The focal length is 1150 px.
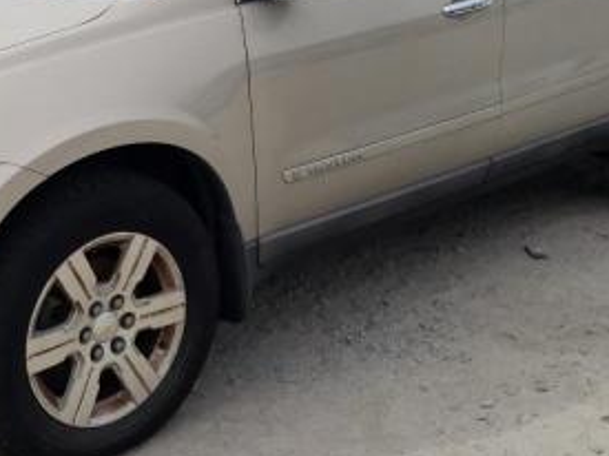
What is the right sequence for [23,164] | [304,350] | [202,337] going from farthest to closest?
[304,350]
[202,337]
[23,164]

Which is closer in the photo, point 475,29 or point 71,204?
point 71,204

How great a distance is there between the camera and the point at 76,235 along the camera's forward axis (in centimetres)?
278

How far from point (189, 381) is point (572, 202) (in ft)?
8.18

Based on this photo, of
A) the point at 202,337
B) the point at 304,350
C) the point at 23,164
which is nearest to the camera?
the point at 23,164

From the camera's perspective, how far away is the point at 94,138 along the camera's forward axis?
277 cm

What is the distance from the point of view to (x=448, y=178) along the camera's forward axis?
3910mm

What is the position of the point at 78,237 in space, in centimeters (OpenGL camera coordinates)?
(-55, -3, -279)

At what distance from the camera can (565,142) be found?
437cm

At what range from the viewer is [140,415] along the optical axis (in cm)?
308

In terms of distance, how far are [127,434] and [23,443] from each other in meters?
0.32

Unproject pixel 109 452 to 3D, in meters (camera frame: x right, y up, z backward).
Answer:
(-0.51, -0.58, -3.03)

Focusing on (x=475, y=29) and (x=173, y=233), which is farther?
(x=475, y=29)

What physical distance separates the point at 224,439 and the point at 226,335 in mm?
684

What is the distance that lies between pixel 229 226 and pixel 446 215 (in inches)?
76.1

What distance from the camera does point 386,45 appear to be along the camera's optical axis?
3511 mm

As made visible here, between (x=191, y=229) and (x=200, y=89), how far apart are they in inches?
14.6

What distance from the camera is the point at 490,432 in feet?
10.7

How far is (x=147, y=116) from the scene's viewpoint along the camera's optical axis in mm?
2877

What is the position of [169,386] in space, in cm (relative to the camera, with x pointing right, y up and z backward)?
(-37, -42, -313)

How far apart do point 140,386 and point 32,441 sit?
0.35 m

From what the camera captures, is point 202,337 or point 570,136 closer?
point 202,337

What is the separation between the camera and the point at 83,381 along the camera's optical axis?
2.92 meters
